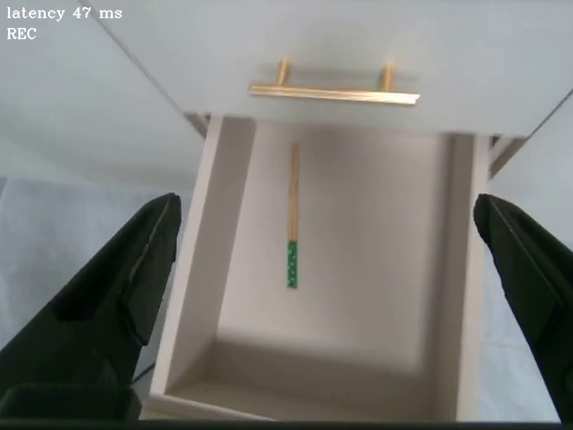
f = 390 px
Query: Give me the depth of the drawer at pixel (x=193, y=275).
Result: I'd say 50.1 centimeters.
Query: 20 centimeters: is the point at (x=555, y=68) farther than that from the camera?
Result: yes
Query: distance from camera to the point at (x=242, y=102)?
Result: It's 42.6 centimeters away.
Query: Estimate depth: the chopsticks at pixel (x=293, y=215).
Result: 61.5 centimeters or so.
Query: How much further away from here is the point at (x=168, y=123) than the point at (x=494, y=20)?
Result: The point at (x=168, y=123) is 25.3 centimeters farther back.
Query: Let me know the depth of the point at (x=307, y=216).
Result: 61.1 centimeters.
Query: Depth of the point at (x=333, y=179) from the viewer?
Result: That's 61.0 centimeters.
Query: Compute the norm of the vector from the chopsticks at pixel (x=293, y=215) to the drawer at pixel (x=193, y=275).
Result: About 18.7 centimeters.
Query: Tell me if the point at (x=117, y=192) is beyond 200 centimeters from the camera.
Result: no
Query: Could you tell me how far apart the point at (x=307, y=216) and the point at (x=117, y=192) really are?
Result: Roughly 69.5 centimeters.
